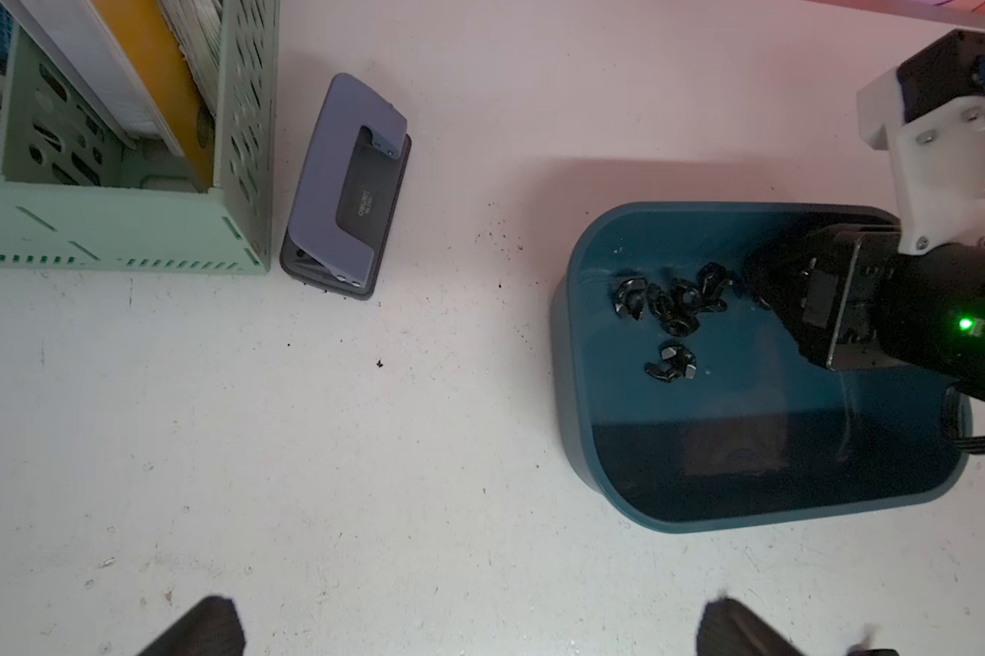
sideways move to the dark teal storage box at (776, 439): right: 212 millimeters
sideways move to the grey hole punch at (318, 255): left: 77 millimeters
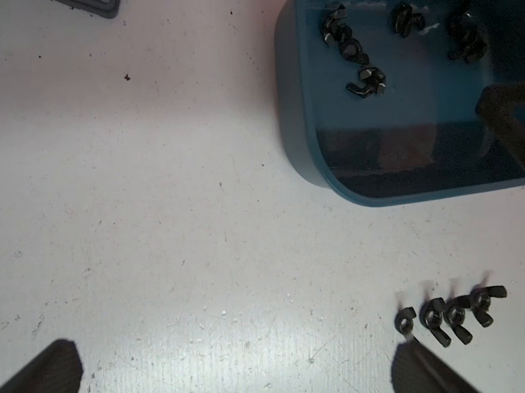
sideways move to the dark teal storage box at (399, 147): right: 145 millimeters
